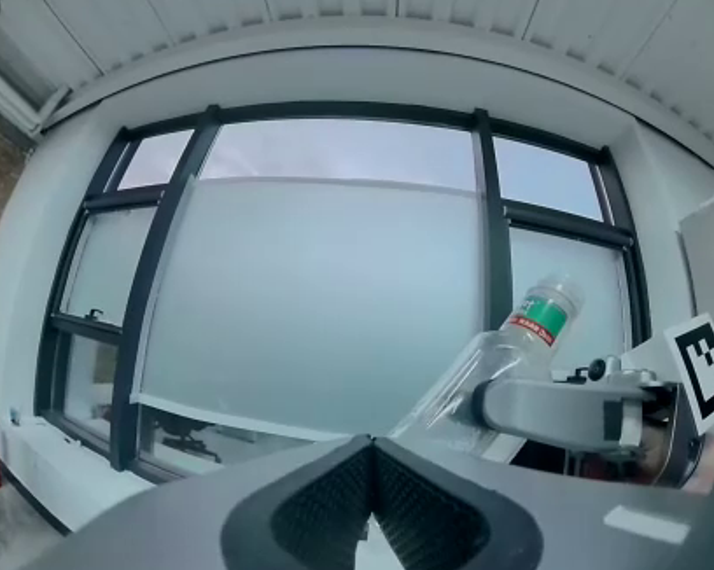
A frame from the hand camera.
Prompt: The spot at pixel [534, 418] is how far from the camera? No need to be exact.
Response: 0.1 m

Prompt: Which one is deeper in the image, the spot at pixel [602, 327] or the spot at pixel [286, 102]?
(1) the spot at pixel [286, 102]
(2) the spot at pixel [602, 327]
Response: 1

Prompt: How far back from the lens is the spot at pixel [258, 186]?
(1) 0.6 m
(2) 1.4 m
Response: 2

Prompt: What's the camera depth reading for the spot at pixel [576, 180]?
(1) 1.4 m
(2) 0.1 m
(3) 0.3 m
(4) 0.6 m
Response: 1

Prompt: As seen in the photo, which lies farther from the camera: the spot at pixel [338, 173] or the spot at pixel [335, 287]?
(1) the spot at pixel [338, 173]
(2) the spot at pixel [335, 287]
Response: 1

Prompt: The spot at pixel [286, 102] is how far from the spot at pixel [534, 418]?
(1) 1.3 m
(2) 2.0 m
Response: 2

